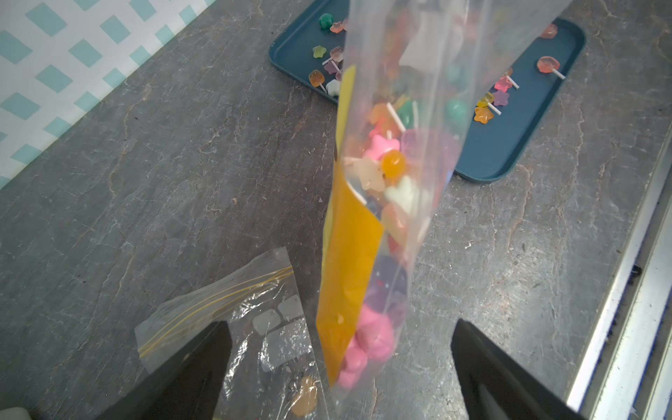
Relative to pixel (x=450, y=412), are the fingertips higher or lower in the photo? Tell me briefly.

In the photo, the fingertips appear higher than pixel (x=450, y=412).

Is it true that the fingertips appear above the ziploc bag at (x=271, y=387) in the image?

Yes.

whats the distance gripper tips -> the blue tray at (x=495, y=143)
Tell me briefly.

About 28.3 centimetres straight-line.

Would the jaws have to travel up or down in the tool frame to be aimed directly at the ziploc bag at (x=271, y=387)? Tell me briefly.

The gripper should go down.

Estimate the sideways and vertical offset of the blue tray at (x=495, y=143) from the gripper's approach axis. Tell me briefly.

Go 18.3 centimetres to the right and 2.2 centimetres up.

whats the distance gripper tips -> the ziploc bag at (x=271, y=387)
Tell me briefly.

About 18.4 centimetres straight-line.

